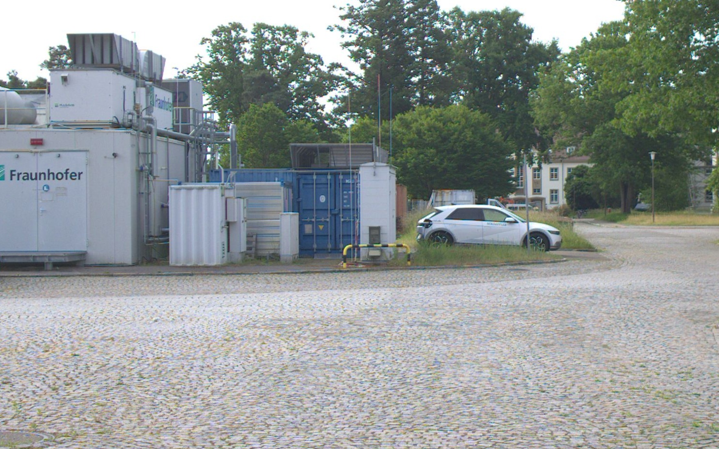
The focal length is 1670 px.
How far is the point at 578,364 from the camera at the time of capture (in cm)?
1708

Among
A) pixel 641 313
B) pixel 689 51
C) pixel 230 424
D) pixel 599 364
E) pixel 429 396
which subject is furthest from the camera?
pixel 689 51

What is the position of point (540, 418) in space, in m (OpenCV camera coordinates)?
(1.36, 1.45, 12.54)

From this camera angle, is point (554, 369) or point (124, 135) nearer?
point (554, 369)

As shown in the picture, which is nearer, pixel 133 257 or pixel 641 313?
pixel 641 313

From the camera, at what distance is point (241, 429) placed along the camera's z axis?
1178cm

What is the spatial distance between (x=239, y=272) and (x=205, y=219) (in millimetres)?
2272

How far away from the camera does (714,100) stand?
6442cm

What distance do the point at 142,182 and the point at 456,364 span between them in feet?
88.1

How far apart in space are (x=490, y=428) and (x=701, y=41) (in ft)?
172

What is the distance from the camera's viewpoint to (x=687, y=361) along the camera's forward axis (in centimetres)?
1791

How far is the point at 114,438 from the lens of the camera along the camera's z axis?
1126 cm

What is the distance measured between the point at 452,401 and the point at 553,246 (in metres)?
35.6

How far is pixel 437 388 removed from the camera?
1453 cm

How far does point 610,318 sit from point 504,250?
2315cm

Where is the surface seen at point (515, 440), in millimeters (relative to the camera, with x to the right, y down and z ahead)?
(1062, 1459, 11328)

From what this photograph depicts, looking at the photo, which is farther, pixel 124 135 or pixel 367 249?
pixel 367 249

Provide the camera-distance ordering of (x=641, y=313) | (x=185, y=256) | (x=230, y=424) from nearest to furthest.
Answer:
1. (x=230, y=424)
2. (x=641, y=313)
3. (x=185, y=256)

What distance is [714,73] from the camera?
6479 cm

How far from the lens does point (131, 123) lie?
43140 mm

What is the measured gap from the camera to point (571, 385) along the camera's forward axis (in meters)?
14.8

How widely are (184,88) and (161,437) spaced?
41737 mm

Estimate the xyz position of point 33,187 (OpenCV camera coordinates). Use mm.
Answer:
(-8361, -942, 42963)
